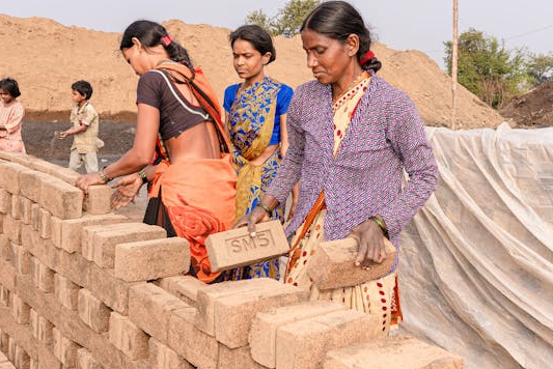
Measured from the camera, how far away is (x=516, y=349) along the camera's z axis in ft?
14.1

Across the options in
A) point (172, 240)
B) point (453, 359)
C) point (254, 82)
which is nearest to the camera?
point (453, 359)

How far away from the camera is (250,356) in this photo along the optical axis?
200 centimetres

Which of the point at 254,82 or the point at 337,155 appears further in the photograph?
the point at 254,82

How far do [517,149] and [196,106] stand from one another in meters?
2.40

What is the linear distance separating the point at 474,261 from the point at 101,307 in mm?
2720

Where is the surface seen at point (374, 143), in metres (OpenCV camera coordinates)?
(0.36, -0.15, 2.33)

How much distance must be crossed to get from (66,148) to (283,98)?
44.3 feet

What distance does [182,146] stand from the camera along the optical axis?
10.0 feet

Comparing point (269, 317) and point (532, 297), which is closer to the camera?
point (269, 317)

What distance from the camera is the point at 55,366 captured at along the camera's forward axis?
3.47 meters

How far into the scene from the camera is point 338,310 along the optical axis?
1.95 meters

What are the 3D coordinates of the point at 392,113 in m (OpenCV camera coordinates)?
(0.43, -0.26, 2.31)

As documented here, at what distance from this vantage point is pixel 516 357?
4.26 meters

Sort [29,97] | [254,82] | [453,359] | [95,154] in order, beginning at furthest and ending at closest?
[29,97] > [95,154] > [254,82] > [453,359]

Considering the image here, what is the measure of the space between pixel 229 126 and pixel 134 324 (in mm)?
1532

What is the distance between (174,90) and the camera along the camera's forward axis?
9.73ft

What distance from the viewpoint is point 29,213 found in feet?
12.1

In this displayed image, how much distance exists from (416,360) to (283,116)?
7.62ft

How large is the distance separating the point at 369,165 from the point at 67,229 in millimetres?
1648

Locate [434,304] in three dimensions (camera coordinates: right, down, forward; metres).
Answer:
(1.19, 0.90, 4.85)

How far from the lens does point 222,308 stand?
6.61 ft

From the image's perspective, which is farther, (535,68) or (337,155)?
(535,68)
